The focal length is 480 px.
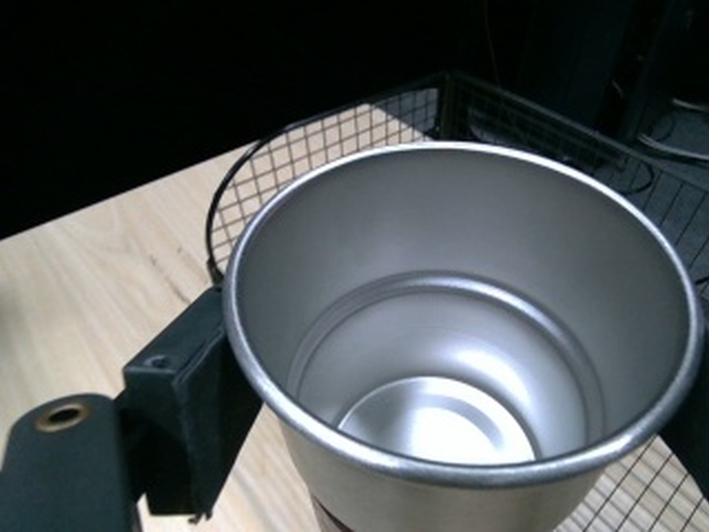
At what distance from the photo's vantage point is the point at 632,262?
8.4 centimetres

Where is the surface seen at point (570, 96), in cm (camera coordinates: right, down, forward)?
(70.7, -55.6, 151.4)

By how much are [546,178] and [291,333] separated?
0.199 ft

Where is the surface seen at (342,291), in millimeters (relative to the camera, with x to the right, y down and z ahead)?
(-3, 6, 114)

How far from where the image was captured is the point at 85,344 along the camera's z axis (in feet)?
1.272

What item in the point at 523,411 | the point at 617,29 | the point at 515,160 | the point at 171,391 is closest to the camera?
the point at 171,391

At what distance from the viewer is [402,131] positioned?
1.929ft

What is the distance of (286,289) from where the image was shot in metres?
0.096

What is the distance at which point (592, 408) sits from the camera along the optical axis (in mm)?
95

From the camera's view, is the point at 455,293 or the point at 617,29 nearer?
the point at 455,293

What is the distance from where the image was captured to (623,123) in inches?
58.70

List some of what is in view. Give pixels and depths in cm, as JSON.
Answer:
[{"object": "stainless steel cup", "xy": [461, 333], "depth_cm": 12.6}]

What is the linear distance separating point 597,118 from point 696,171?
0.462 metres

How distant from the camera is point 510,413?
0.395 ft

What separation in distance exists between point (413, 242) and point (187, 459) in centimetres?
6.8

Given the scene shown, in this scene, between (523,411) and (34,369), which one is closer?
(523,411)

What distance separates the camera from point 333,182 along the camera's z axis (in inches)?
3.80

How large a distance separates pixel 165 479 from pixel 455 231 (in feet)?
0.251
